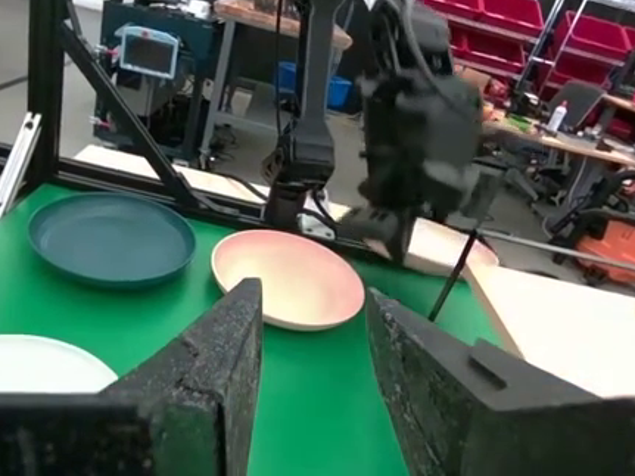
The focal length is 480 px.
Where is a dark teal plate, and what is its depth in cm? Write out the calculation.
Pixel: (109, 238)
Edge pixels: (31, 240), (195, 240)
Span in pixels = 195 - 31 = 164 px
Real span ≈ 18.7 cm
Depth = focal length × real span / span in pixels = 480 × 18.7 / 164 = 54.7 cm
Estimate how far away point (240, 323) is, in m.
0.081
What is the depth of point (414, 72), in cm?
45.7
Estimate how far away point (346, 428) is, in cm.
43.0
